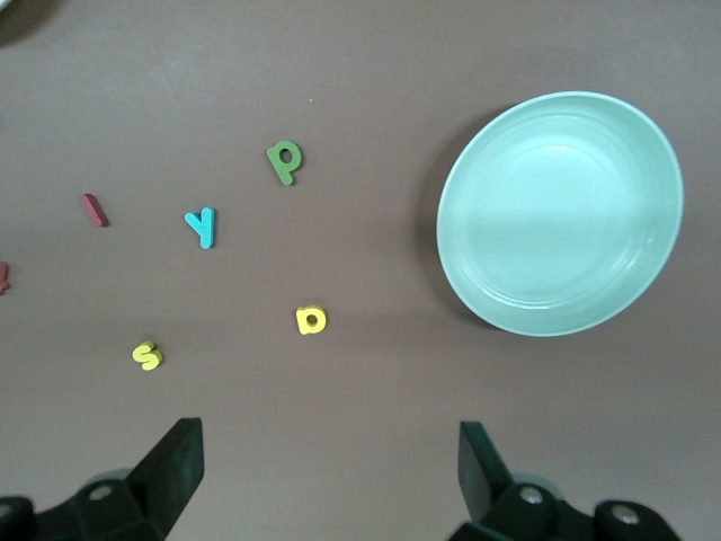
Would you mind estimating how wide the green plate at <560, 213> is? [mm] 197 millimeters
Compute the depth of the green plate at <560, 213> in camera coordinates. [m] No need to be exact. 0.37 meters
